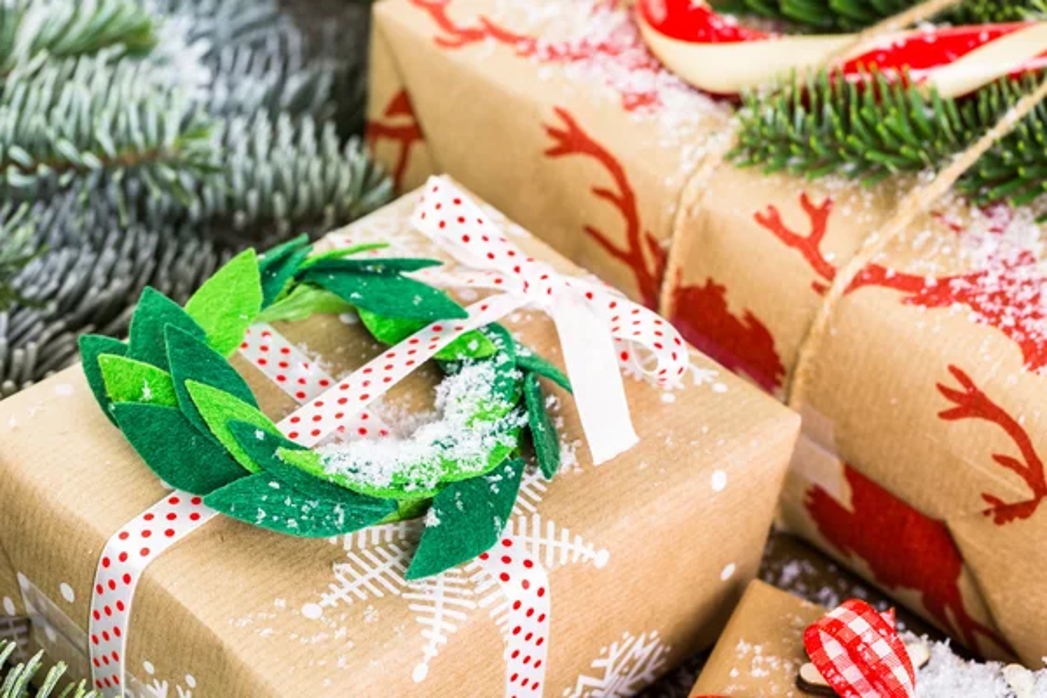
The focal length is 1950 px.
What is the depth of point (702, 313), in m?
0.49
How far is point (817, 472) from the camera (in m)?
0.48
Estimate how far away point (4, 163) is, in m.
0.48
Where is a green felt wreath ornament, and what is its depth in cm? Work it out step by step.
Position in the image: (328, 479)
Opposite edges: (81, 349), (559, 458)
Apparent span = √((559 - 81)² + (458 - 349)²) = 490 px
Physical span ≈ 10.0 cm
Depth = focal length · physical span / apparent span = 1950 · 10.0 / 490 = 39.8 cm
